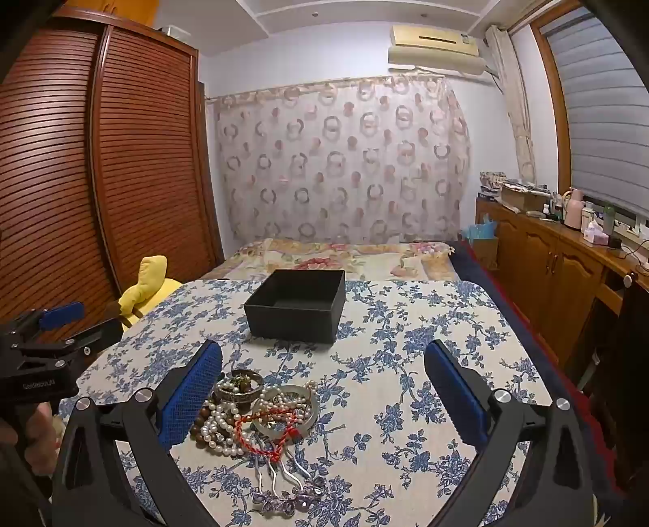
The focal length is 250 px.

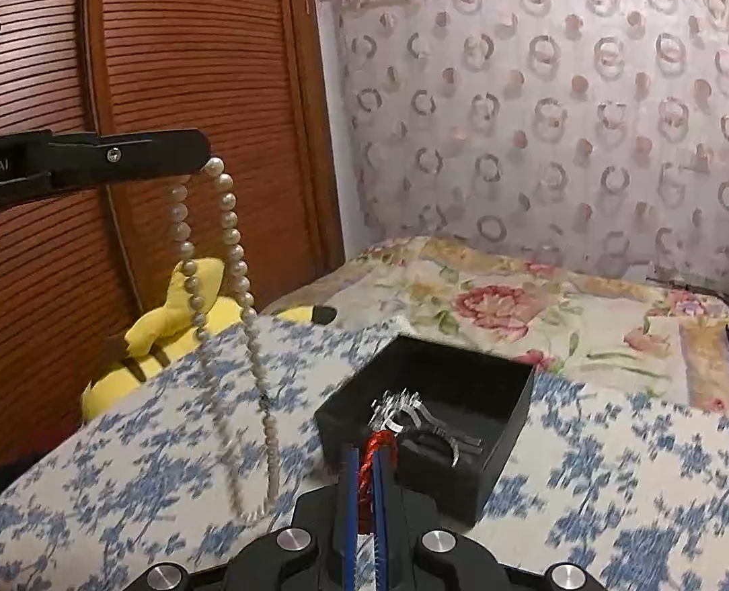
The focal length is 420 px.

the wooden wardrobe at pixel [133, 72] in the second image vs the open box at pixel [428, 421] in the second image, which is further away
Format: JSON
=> {"answer": "wooden wardrobe"}
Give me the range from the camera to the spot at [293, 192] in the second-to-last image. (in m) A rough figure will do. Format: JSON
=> {"answer_m": 2.17}
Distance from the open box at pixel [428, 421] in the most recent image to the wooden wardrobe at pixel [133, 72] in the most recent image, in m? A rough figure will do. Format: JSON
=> {"answer_m": 0.99}
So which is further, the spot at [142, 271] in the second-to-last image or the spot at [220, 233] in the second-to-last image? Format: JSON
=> {"answer": "spot at [220, 233] in the second-to-last image"}
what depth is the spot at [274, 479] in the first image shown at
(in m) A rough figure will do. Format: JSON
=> {"answer_m": 0.16}
